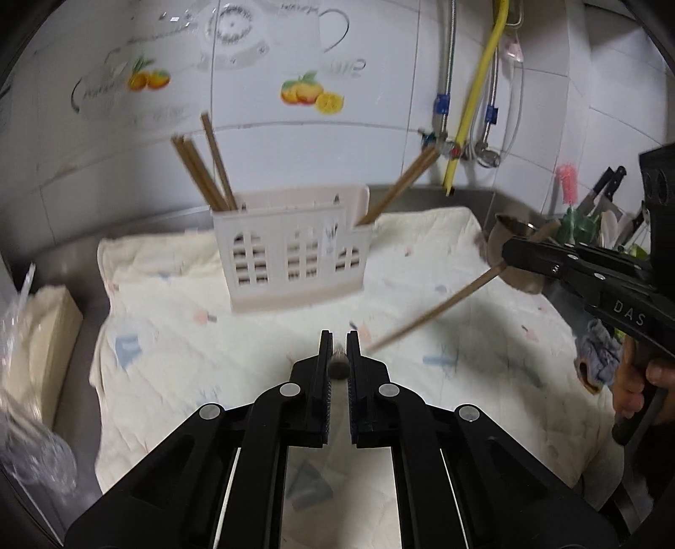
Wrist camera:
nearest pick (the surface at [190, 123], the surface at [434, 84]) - The surface at [190, 123]
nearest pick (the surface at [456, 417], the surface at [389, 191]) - The surface at [456, 417]
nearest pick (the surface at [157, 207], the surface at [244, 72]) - The surface at [244, 72]
